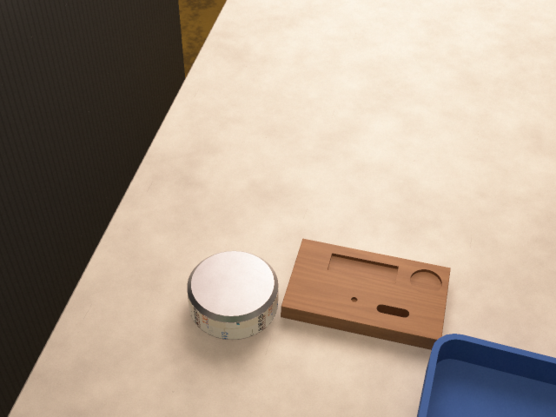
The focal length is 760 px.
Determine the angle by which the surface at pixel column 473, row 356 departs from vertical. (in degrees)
0 degrees
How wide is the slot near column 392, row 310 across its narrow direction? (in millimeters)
10 mm
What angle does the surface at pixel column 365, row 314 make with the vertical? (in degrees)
90 degrees
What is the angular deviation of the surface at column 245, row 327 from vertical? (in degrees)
0 degrees
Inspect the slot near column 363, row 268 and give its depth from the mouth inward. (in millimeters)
4 mm
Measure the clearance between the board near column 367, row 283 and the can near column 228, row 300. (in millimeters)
5 mm
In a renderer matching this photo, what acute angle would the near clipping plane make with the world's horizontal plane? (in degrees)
44 degrees
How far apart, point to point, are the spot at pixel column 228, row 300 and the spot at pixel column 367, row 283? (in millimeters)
137 mm
